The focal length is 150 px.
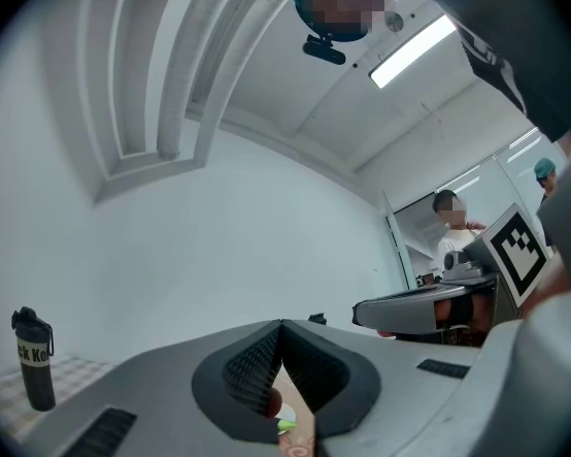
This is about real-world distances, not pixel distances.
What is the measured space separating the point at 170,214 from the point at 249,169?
2.325 feet

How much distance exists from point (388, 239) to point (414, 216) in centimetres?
103.0

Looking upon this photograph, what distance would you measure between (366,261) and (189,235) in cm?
166.3

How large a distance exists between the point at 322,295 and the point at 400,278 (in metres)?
1.747

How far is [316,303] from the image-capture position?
3.262 feet

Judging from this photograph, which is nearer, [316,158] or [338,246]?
[338,246]

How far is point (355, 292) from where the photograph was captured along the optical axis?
49.44 inches

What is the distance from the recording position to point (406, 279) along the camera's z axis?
6.518 ft

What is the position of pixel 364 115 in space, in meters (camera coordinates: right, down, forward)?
(1.237, -1.816, 2.022)

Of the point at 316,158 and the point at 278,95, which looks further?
the point at 316,158

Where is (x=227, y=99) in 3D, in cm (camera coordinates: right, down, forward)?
(-29.4, -65.9, 64.2)

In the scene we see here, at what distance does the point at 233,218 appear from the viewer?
3.110ft

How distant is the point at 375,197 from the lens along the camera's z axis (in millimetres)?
2707

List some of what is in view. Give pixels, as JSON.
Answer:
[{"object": "green stem", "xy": [283, 424]}]

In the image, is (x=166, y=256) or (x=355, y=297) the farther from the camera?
(x=355, y=297)

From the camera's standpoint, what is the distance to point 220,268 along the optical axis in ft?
2.523

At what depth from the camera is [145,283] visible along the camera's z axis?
54.4 cm

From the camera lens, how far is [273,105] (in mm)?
1878
